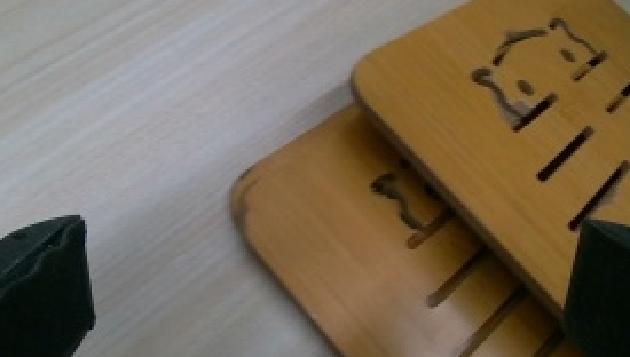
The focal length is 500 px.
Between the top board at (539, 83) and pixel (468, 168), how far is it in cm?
4.9
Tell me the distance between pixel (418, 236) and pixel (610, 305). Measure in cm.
6.8
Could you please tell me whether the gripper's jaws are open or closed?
Open
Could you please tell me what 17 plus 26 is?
43
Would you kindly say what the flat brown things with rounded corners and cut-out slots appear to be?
They appear to be wooden boards or trivets with an animal-face design cut into them.
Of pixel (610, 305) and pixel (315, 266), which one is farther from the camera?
pixel (315, 266)
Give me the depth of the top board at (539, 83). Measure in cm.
16.9
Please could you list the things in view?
Two wooden boards, a pale surface, two dark gripper fingers
